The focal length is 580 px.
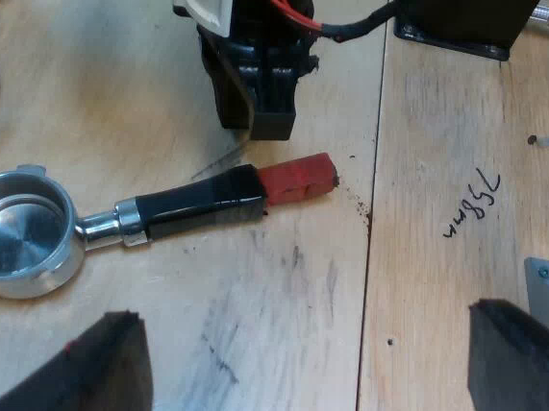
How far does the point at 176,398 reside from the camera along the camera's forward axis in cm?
29.3

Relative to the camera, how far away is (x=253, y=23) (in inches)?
11.31

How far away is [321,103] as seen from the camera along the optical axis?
41.6 centimetres

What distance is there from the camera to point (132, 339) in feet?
0.36

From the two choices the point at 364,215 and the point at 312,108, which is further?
the point at 312,108

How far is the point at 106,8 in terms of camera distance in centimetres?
43.7

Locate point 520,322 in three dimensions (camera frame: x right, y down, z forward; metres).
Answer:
(0.044, 0.021, 0.102)

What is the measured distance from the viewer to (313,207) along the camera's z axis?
0.37m

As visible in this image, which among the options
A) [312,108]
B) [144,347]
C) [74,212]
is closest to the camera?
[144,347]

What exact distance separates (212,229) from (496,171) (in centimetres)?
20.3

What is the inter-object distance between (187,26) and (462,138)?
217mm

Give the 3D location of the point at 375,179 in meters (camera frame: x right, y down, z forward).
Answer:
(0.067, -0.018, 0.386)

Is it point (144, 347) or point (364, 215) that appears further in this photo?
point (364, 215)

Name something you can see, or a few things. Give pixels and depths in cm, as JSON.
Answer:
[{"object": "black block", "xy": [468, 11], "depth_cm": 44.0}, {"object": "metal holder", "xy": [26, 231], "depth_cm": 31.0}]

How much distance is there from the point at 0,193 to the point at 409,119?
0.27 metres

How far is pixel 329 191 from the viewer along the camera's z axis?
14.24 inches

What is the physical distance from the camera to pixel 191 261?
1.100ft

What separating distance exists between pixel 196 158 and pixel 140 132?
0.04 meters
